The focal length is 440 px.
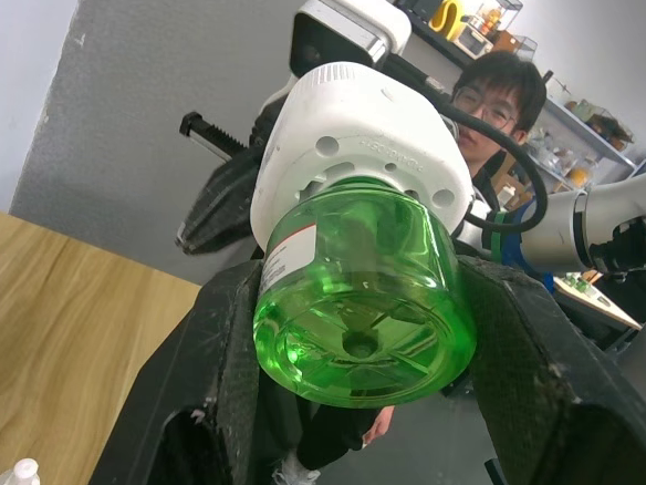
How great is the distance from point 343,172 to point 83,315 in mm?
418

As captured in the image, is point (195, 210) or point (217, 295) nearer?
point (217, 295)

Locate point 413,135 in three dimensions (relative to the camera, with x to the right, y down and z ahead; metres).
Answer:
(0.022, -0.026, 0.108)

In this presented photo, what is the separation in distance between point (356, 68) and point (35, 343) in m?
0.393

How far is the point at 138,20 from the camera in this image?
1.993 feet

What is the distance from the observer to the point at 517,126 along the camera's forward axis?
0.841 meters

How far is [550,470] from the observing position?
2.48 inches

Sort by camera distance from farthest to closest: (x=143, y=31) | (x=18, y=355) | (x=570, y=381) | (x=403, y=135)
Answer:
(x=143, y=31) > (x=18, y=355) > (x=403, y=135) > (x=570, y=381)

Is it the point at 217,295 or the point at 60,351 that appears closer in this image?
the point at 217,295

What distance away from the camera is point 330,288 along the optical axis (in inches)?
3.04

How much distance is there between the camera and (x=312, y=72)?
13.1 cm

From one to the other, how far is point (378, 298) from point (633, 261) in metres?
0.286

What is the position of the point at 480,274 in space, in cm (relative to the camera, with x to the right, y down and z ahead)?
(2.9, 0.6, 8.1)

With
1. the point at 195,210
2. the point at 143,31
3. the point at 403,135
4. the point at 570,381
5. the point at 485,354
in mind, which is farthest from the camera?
the point at 143,31

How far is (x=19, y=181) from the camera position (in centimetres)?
67.4

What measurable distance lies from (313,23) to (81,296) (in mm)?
406

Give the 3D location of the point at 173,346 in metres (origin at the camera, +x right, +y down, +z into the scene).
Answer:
(-0.023, 0.016, 0.067)

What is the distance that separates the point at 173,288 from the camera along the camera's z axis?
1.785 ft

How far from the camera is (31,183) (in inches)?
27.07

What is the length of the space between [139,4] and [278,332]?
2.186ft

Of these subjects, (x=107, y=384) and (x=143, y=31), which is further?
(x=143, y=31)

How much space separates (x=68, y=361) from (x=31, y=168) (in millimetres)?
431

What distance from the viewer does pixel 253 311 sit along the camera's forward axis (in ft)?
0.276
